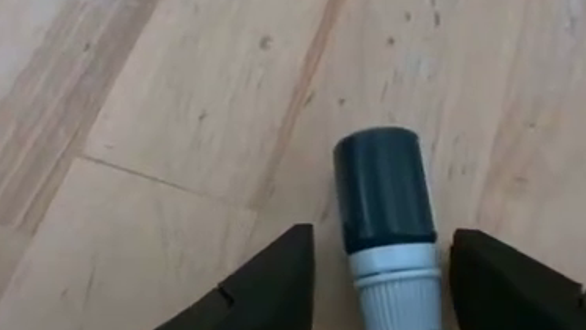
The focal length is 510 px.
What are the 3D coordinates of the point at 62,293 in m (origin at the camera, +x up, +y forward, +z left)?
(-0.026, 0.107, 0.047)

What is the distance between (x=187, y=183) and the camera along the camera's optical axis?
0.112 metres

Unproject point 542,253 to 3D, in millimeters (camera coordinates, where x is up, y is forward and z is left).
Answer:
(-18, 101, -52)

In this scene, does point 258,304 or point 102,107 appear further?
point 102,107

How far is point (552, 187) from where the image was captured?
0.105 meters

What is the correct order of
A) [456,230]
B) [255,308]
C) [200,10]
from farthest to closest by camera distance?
[200,10]
[456,230]
[255,308]

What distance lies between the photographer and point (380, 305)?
0.083 meters

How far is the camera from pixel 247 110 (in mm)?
116

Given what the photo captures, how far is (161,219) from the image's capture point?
0.110 meters

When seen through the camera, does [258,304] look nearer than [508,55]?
Yes

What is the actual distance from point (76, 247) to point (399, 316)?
0.227 ft

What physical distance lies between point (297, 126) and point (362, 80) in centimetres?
1.9

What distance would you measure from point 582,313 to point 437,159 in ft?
0.164

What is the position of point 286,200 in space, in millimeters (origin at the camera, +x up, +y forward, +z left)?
(-8, 109, 1)

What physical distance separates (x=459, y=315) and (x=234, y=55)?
0.076 metres

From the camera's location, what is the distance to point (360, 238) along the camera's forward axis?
85 millimetres

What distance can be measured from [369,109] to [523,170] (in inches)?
1.43

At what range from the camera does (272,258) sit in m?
0.087

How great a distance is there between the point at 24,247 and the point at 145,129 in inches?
1.37

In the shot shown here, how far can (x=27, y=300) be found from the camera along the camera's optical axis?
4.22 inches

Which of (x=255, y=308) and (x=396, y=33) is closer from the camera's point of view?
(x=255, y=308)

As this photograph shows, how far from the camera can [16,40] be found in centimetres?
12.7

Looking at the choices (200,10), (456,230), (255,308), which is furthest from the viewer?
(200,10)
